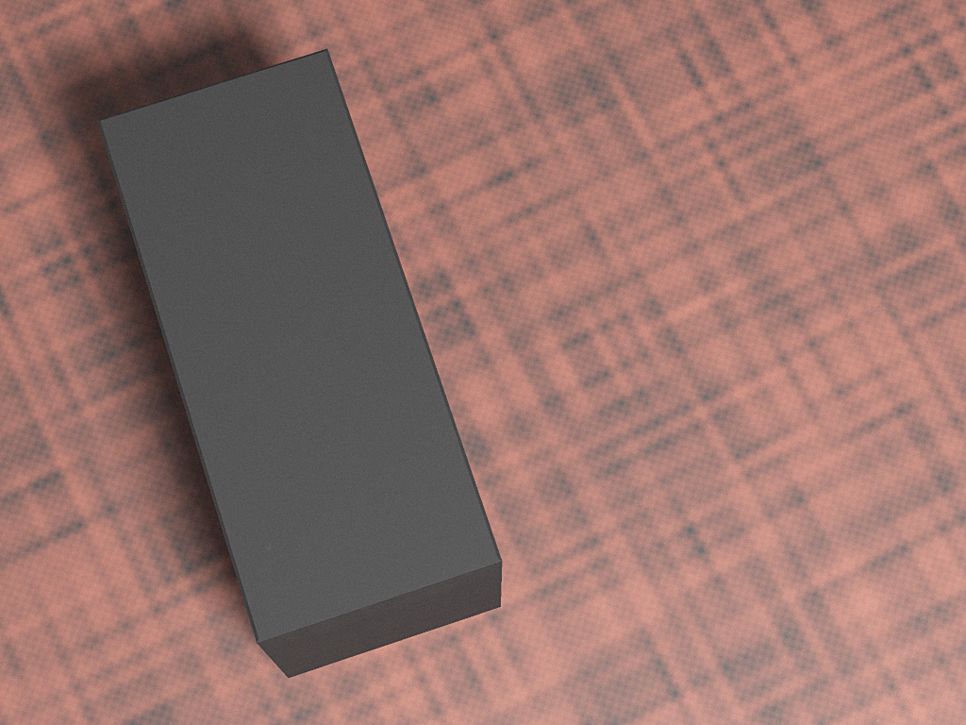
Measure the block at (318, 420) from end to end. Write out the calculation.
Actual size ~ 10.5 cm
Edges: (207, 86), (393, 642)
Size in pixels = sqrt((393 - 207)**2 + (642 - 86)**2) = 586 px
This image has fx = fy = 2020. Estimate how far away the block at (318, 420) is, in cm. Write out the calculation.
Depth = focal length * actual size / size in pixels = 2020 * 10.5 / 586 = 36.2 cm
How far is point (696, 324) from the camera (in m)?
0.391
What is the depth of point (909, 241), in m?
0.395
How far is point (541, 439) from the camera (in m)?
0.385
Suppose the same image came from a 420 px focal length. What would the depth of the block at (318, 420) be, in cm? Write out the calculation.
Depth = focal length * actual size / size in pixels = 420 * 10.5 / 586 = 7.5 cm
